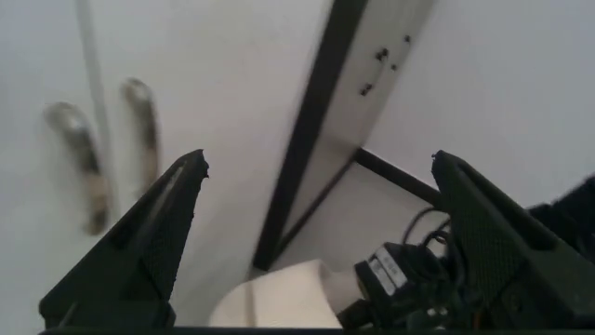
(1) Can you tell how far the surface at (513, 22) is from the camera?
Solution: 0.826 m
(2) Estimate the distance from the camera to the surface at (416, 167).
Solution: 1.159 m
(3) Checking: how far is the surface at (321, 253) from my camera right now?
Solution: 0.934 m
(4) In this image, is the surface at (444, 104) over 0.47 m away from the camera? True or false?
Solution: true
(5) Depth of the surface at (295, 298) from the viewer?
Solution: 0.306 m
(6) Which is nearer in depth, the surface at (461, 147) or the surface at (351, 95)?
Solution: the surface at (351, 95)
